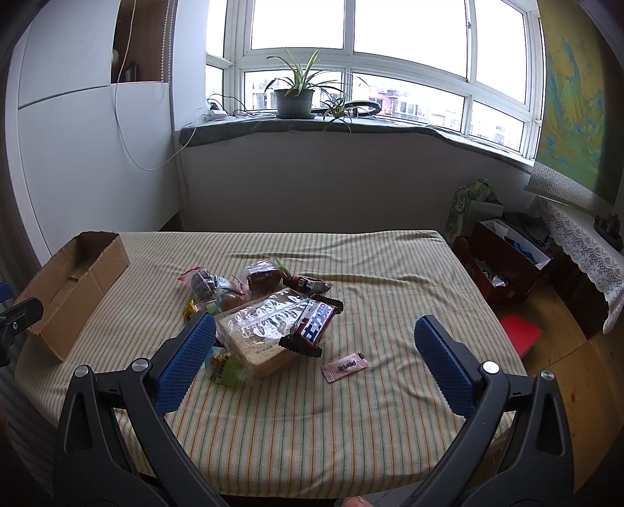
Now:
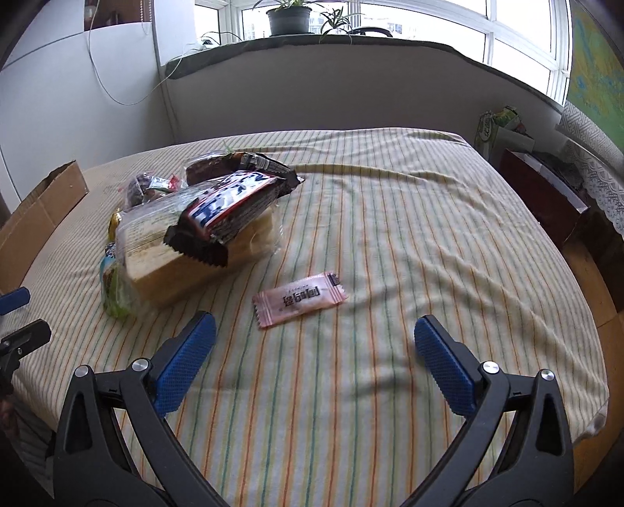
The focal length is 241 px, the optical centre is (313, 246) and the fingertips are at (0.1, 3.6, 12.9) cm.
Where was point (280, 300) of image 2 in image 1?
[336, 368]
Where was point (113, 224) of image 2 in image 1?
[188, 312]
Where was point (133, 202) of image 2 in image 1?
[203, 296]
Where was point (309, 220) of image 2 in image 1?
[340, 320]
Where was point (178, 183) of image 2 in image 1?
[242, 287]
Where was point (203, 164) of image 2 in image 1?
[261, 275]
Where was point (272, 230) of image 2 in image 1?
[325, 330]
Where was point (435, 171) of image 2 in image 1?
[415, 273]
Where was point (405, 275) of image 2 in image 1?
[396, 350]
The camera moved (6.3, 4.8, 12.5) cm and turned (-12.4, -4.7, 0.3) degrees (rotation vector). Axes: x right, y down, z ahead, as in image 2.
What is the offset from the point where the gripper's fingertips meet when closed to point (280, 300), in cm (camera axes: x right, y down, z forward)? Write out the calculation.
Same point in image 1: (336, 368)
Lens distortion: small
Without the rotation = (336, 368) rotated by (12.4, 4.7, -0.3) degrees = (354, 309)
Parallax in x = 354 - 280 = 74 px
Pixels from centre = 354 - 313 = 41 px
Depth = (focal length * move right - pixels from centre * move ahead) / parallax = (241 * 6.3 - 41 * 12.5) / 74 = (1518.3 - 512.5) / 74 = 1005.8 / 74 = 13.6 cm
Right of the camera = (x - centre x) * depth / focal length = (280 - 313) * 13.6 / 241 = -1.9 cm
Down from the camera = (y - centre y) * depth / focal length = (300 - 246) * 13.6 / 241 = 3.0 cm
From the fingertips = (right, down, depth) - fingertips = (-1.9, 3.0, 13.6) - (0.1, 3.6, 12.9) = (-2.0, -0.6, 0.7) cm
If I closed now, would that point be between the fingertips? maybe
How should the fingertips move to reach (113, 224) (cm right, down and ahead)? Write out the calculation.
Same point in image 1: (188, 312)
Lens distortion: too large to triangulate
Estimated depth ≈ 17.0 cm
Right of the camera ≈ -19.0 cm
Down from the camera ≈ -2.1 cm
From the fingertips = (right, down, depth) - fingertips = (-19.0, -2.1, 17.0) - (0.1, 3.6, 12.9) = (-19.1, -5.7, 4.1) cm
If I closed now, would that point be between the fingertips? no
